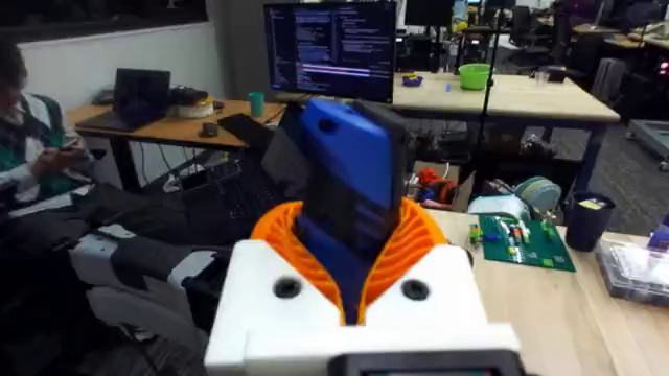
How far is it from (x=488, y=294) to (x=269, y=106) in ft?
5.729

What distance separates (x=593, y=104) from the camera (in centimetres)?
226.8

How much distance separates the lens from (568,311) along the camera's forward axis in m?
0.630

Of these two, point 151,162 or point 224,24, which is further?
point 224,24

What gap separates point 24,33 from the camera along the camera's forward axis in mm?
2036

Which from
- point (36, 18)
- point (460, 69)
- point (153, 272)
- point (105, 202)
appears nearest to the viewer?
point (153, 272)

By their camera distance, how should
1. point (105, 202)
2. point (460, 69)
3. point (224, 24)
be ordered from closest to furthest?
1. point (105, 202)
2. point (460, 69)
3. point (224, 24)

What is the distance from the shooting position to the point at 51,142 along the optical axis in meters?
1.631

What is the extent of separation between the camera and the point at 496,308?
25.03 inches

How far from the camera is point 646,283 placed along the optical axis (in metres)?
0.651

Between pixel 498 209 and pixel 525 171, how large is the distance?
1.616m

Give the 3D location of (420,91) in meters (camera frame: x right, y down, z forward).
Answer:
(0.551, -0.615, 2.570)

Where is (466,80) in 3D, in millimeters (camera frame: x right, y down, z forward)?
(874, -697, 2613)

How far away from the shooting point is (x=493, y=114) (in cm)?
221.5

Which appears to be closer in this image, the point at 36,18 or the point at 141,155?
the point at 36,18

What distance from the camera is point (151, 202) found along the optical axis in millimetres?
1699

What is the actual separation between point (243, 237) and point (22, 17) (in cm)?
213.5

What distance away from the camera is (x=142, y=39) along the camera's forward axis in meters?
2.762

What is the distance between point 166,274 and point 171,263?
1.4cm

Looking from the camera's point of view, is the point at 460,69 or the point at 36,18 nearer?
the point at 36,18

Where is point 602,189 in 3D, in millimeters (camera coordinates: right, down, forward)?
(2105, 55, 3047)

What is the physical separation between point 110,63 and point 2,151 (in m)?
1.273

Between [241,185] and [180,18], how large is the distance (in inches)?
106.40
